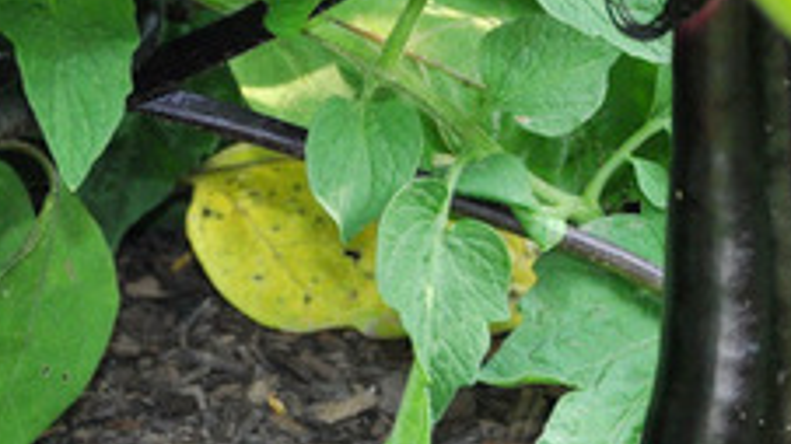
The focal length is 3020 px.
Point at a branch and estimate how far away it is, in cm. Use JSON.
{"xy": [467, 204], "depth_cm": 74.9}
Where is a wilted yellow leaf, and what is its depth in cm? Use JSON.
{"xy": [295, 249], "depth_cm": 83.4}
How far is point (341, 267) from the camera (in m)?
0.835
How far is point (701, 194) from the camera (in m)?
0.658
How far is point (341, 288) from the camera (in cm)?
83.4
